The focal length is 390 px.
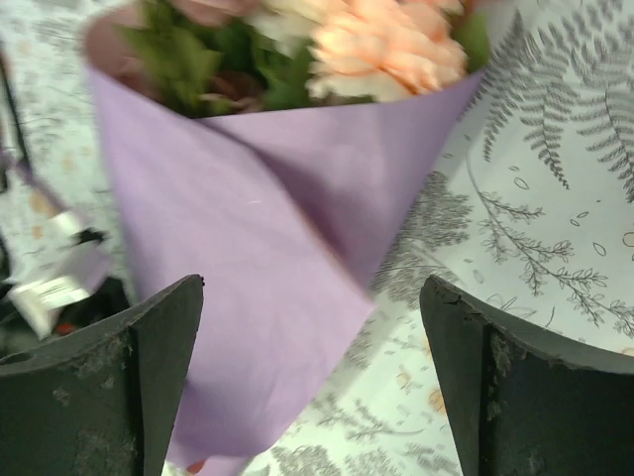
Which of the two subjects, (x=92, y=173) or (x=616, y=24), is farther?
(x=92, y=173)

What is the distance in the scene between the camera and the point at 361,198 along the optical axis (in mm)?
221

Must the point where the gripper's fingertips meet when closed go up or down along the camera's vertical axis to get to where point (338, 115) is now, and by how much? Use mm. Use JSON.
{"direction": "up", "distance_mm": 81}

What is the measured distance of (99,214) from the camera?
0.411 meters

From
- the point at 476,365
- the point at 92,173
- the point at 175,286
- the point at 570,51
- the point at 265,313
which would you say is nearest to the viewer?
the point at 476,365

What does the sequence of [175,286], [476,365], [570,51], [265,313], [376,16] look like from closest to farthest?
[476,365], [175,286], [376,16], [570,51], [265,313]

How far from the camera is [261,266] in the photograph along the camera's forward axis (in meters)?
0.262

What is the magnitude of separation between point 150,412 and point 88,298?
0.830 feet

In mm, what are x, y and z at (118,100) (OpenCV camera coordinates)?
(-126, -89, 247)

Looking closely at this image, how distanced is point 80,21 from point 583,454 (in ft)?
1.578

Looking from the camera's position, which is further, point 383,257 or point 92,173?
point 92,173

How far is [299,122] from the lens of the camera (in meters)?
0.209

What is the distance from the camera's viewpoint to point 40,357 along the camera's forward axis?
0.076 meters

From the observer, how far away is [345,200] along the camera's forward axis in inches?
8.85

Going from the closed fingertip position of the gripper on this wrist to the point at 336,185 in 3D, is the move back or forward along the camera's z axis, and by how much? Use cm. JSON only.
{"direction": "forward", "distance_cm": 7.1}

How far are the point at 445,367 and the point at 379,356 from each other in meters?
0.159

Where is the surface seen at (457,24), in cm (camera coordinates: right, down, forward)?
(6.9, -10.5, 18.8)

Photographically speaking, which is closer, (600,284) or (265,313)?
(600,284)

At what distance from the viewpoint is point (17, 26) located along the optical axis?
0.426m

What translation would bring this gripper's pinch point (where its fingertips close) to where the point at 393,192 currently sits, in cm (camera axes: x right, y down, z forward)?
(4.6, -4.4, 6.8)

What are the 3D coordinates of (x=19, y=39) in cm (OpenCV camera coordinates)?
(-32.9, -22.2, 42.7)

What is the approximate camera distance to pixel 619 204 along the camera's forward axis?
0.645 feet

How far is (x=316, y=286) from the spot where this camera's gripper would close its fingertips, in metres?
0.096

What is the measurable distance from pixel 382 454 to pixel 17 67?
0.550m

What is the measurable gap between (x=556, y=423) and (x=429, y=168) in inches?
6.88

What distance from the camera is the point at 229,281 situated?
11.00 inches

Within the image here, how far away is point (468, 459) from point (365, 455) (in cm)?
21.8
